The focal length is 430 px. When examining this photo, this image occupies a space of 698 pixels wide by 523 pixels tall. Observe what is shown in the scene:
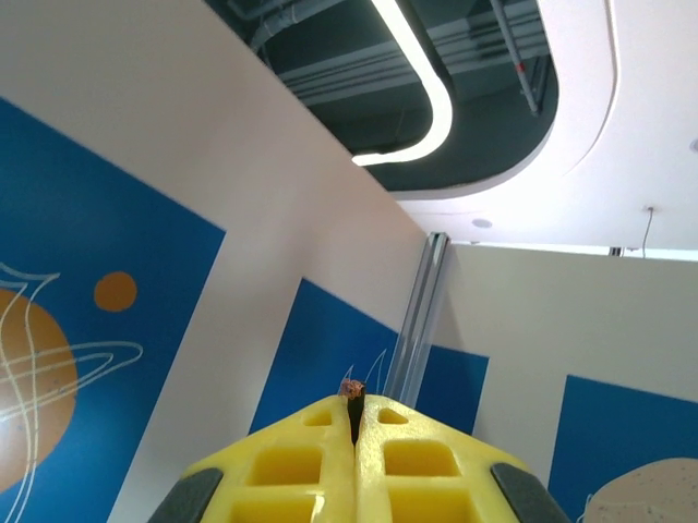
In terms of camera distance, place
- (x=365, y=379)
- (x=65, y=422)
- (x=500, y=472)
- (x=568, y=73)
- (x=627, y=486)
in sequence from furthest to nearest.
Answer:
(x=568, y=73), (x=365, y=379), (x=627, y=486), (x=65, y=422), (x=500, y=472)

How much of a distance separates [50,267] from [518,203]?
2.669 metres

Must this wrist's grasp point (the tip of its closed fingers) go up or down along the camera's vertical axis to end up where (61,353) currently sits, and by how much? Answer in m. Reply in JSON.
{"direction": "down", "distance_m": 0.038}

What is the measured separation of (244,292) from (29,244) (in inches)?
7.94

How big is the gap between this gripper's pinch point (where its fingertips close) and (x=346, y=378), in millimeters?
537

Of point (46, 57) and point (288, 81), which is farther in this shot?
point (288, 81)

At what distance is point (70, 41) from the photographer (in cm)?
32.4

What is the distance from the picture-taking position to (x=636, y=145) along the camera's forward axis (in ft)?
6.241

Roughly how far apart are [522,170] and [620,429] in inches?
79.11

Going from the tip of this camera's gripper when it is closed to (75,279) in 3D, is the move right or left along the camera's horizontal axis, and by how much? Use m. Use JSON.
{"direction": "left", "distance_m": 0.218}

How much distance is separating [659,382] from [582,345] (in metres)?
0.095

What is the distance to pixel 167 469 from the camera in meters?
0.407

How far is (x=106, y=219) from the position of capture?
1.154ft

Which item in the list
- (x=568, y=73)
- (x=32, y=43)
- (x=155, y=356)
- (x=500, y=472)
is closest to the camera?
(x=500, y=472)

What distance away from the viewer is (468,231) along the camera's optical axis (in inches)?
126.52

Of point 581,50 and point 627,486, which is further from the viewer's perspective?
point 581,50

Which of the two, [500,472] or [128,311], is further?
[128,311]

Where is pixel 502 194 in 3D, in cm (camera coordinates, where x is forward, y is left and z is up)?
(259.9, -92.6, 40.3)

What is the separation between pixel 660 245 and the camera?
8.525ft

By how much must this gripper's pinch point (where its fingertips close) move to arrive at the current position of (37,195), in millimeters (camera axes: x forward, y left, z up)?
(220, 232, 83)

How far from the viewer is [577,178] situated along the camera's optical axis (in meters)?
2.234

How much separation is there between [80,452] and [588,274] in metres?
0.654

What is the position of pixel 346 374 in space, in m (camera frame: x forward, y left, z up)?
(0.613, 0.005, -0.162)

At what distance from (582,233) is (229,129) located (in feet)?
9.297

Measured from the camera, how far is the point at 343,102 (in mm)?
2846

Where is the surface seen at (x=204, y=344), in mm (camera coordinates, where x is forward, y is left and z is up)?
(431, 146, -85)

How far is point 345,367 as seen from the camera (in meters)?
0.610
